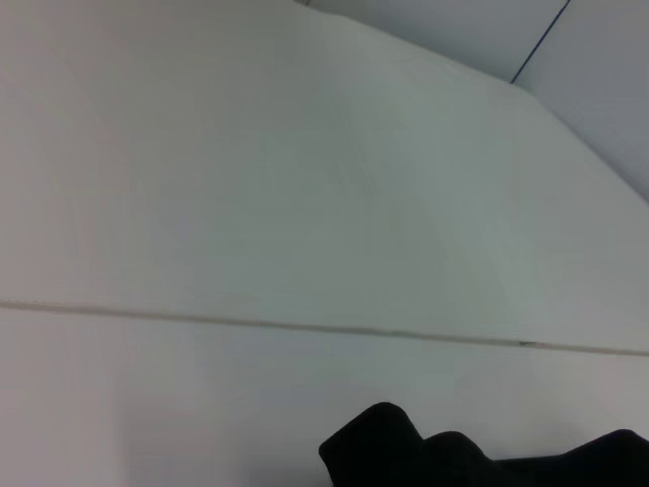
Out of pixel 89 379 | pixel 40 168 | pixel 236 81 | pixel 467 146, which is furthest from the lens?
pixel 467 146

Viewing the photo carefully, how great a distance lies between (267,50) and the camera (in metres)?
0.619

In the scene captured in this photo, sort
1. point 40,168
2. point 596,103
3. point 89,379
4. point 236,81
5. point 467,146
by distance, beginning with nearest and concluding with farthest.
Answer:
1. point 89,379
2. point 40,168
3. point 236,81
4. point 467,146
5. point 596,103

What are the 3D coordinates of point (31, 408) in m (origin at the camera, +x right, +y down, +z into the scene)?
(-0.103, 0.058, 0.226)

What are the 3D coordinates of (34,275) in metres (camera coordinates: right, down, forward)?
(-0.123, 0.012, 0.272)

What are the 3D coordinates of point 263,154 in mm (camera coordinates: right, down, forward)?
(-40, -68, 452)

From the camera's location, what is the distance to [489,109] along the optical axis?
2.733ft

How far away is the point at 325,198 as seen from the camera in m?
0.444

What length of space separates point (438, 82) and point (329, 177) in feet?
1.356

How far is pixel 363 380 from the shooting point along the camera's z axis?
0.317m

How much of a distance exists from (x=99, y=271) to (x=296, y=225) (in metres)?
0.142

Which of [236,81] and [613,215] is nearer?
[236,81]

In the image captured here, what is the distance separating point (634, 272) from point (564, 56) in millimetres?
487

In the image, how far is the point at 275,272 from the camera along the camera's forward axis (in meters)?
0.352

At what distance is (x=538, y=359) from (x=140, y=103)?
318 millimetres

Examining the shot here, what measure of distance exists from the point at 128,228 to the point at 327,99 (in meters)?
0.318

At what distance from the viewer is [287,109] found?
1.752 ft

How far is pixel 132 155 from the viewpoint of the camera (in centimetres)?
37.4

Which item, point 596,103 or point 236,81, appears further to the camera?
point 596,103

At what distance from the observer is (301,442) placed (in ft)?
0.885

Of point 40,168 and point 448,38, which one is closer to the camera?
point 40,168

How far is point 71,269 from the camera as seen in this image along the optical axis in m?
0.284

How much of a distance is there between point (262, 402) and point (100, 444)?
73 mm
